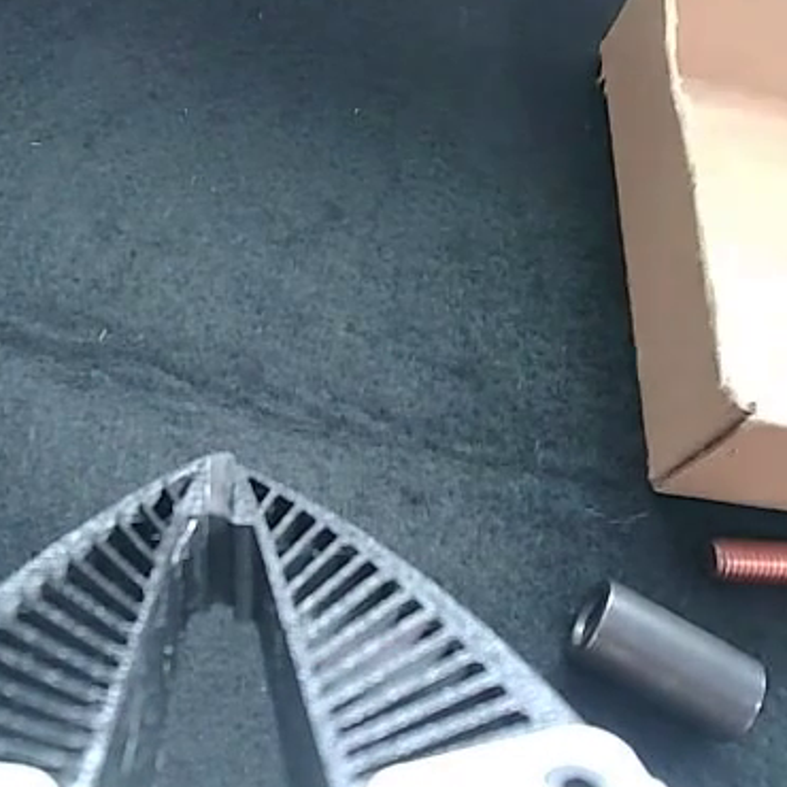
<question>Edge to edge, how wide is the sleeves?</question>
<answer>1.5cm</answer>
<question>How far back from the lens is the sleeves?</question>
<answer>16.6cm</answer>
